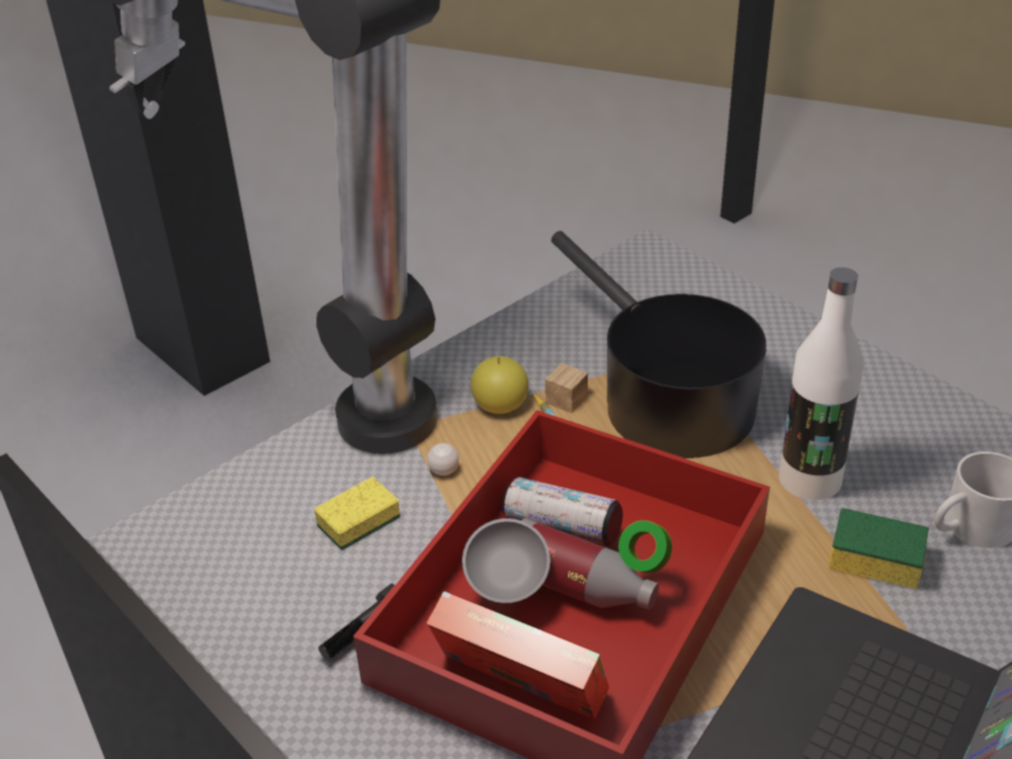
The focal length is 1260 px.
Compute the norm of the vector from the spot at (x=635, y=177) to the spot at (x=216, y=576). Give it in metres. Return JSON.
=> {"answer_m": 2.70}
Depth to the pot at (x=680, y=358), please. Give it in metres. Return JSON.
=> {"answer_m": 1.73}
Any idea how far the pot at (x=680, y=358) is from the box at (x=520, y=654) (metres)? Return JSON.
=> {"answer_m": 0.61}
